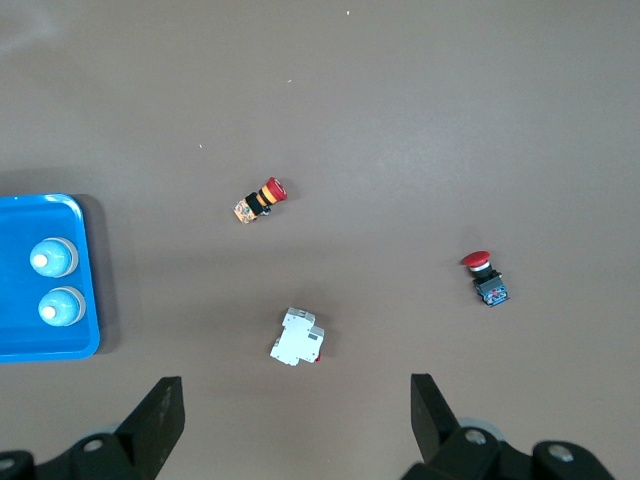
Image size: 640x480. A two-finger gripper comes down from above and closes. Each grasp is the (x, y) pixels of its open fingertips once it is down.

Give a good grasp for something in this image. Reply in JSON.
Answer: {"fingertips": [[466, 284], [502, 269]]}

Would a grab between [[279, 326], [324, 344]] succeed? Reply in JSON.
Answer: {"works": true}

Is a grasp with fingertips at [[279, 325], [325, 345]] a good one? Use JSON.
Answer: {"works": true}

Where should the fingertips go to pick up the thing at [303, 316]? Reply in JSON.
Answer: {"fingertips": [[276, 325], [326, 345]]}

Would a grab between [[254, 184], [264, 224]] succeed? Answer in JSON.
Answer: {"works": true}

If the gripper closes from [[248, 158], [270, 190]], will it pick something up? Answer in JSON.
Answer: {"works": false, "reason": "finger_hits_object"}

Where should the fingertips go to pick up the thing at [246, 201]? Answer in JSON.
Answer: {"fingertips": [[251, 186], [273, 218]]}

